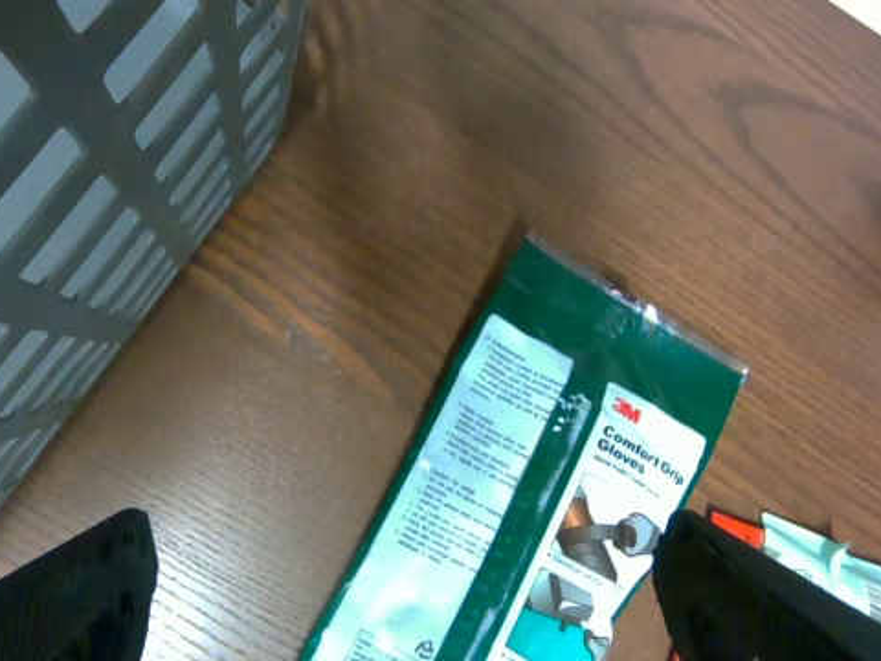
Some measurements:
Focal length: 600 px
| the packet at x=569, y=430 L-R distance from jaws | Right 3.1 inches. |
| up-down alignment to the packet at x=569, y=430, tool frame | Down 3.8 inches. |
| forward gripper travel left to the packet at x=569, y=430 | 6.5 inches. |
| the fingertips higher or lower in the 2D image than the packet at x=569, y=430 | Lower. |
